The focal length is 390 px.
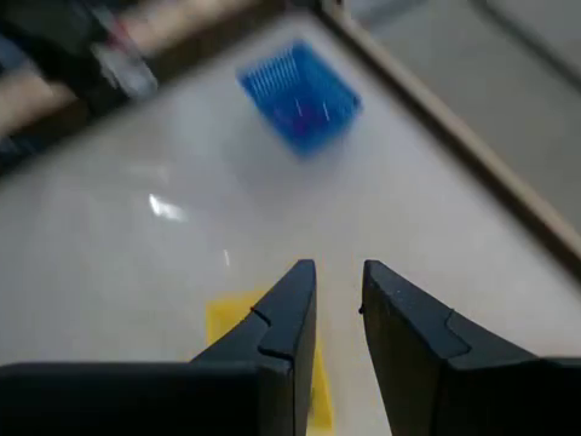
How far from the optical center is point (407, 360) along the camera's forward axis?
7.4cm

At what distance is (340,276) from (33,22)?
18.52 inches

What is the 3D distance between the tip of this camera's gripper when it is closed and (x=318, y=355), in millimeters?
345

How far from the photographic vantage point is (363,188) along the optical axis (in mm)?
527

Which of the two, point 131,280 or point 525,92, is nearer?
point 131,280

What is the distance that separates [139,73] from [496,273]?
0.605 meters

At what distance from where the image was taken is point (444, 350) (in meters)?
0.061

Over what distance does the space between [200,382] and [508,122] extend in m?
1.702

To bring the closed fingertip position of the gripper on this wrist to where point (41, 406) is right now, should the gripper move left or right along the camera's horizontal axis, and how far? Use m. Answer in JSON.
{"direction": "left", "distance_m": 0.038}

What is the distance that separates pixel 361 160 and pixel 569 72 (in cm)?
151.3

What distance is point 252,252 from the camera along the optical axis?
20.18 inches

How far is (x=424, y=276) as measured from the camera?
472mm

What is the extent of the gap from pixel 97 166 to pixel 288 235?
0.312m

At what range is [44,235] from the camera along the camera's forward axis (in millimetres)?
563

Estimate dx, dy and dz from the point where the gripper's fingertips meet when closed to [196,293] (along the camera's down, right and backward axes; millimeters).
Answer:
(76, -133, -392)

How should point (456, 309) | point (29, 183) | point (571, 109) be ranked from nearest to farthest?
point (456, 309), point (29, 183), point (571, 109)

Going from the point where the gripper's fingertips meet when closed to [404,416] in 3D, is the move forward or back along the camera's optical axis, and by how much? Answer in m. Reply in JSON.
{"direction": "back", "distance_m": 0.033}

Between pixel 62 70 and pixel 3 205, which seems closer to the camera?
pixel 62 70

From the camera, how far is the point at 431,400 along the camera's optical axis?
64mm

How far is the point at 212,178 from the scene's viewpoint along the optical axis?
562mm

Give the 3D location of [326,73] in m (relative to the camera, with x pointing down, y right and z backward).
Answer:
(-0.206, 0.051, -0.558)

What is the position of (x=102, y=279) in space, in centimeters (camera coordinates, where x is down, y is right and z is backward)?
(8.0, -24.5, -52.5)

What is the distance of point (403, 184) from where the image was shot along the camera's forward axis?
0.522m

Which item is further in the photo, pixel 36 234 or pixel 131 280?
pixel 36 234

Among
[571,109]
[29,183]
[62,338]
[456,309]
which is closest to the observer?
[456,309]

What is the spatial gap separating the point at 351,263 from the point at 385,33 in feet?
5.021

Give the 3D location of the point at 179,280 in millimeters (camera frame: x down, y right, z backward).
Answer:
(79, -141, -511)
